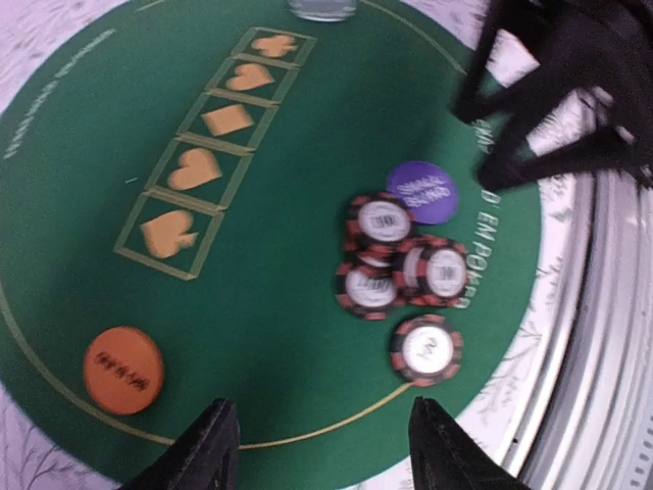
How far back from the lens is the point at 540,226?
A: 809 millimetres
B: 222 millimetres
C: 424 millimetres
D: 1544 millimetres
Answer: B
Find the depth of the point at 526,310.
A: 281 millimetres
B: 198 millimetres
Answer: B
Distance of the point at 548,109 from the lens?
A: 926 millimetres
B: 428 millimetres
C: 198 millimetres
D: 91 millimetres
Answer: D
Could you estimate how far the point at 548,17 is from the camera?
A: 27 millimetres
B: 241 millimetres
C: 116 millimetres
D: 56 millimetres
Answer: C
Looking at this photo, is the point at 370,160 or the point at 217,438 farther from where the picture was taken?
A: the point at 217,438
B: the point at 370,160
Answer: B
